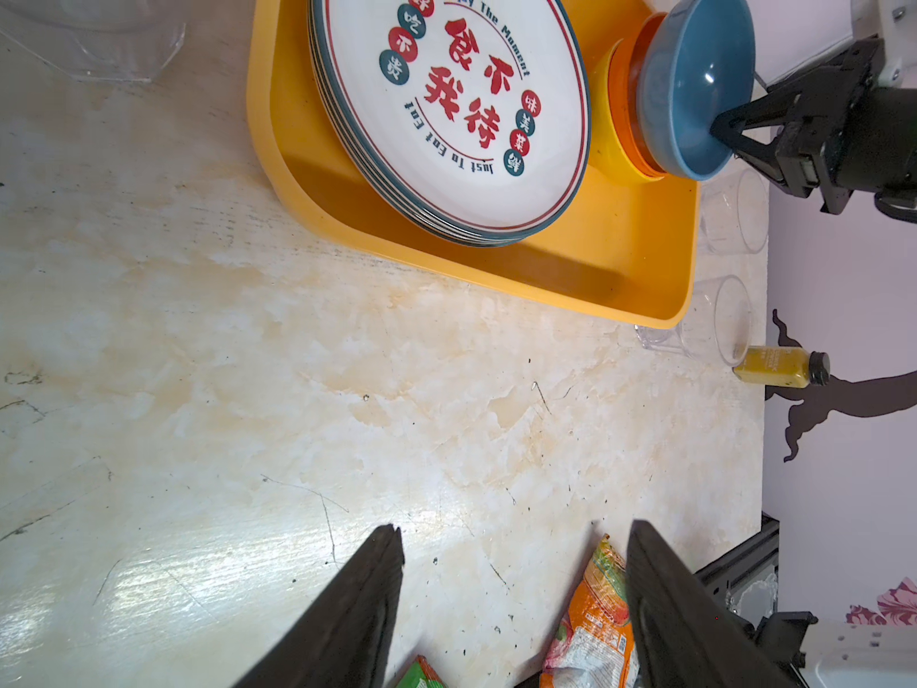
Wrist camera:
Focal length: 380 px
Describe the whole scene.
A yellow tray on a scratched, pale tabletop holds a stack of white plates with red Chinese characters and a stack of yellow, orange and blue bowls. A black robot gripper is at the blue bowl, and the camera's own dark gripper fingers show at the bottom, near some colourful packets. Clear plastic cups and a small bottle of yellow liquid with a dark cap are also around, with a pale wall behind the table.

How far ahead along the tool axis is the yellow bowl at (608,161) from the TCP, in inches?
11.2

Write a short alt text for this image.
Robot arms at a table with a tray of dishes

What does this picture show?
A robot gripper's view of a worn, pale tabletop with a yellow tray of plates and bowls, while another robot arm reaches for the bowls.

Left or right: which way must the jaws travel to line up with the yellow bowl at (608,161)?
right

